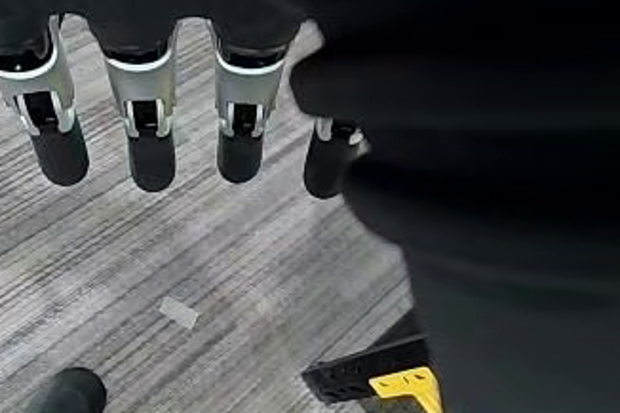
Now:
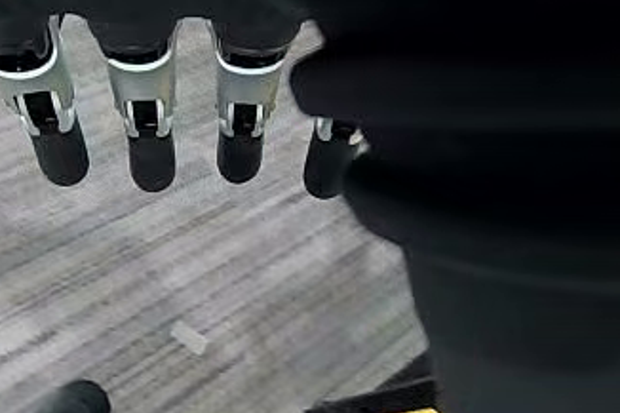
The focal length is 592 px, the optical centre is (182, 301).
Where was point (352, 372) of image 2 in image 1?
[346, 329]
